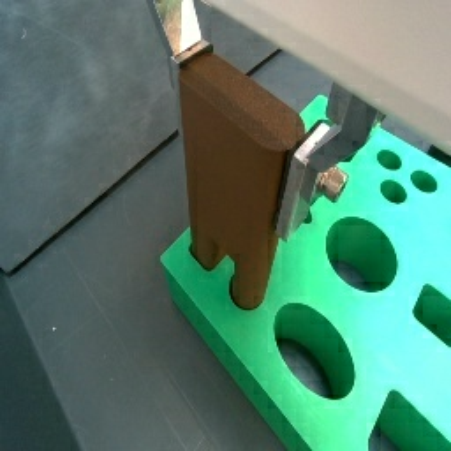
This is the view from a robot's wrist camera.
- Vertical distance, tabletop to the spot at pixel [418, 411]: 2 inches
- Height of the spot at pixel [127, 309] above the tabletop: 0 inches
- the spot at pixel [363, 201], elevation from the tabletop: 2 inches
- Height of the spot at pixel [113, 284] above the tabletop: 0 inches
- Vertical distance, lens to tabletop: 9 inches
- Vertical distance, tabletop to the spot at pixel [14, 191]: 2 inches
